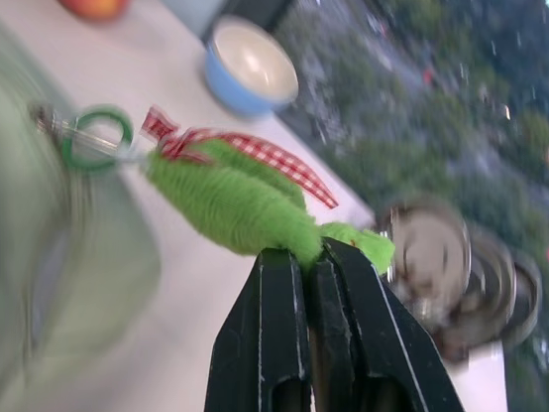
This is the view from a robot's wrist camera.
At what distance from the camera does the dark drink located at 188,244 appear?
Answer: Not in this picture
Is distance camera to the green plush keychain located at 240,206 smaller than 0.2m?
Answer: Yep
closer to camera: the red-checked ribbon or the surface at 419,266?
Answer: The red-checked ribbon
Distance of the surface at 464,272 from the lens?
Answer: Around 0.422m
